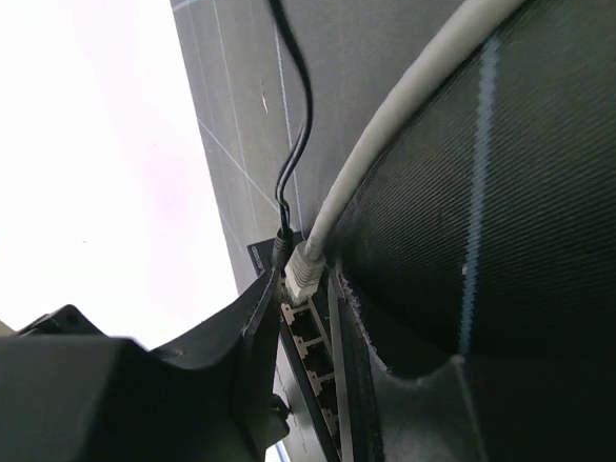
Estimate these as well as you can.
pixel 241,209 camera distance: 33.5 cm.
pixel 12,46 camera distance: 40.7 cm.
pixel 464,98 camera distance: 6.8 cm.
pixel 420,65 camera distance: 7.3 cm.
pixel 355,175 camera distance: 10.5 cm.
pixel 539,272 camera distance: 6.3 cm.
